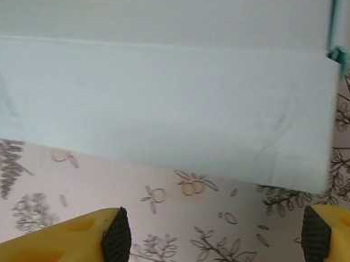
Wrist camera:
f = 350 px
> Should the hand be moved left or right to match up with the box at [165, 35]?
left
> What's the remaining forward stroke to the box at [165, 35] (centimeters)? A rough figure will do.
5
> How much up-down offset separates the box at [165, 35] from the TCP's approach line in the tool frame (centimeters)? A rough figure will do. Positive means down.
-4
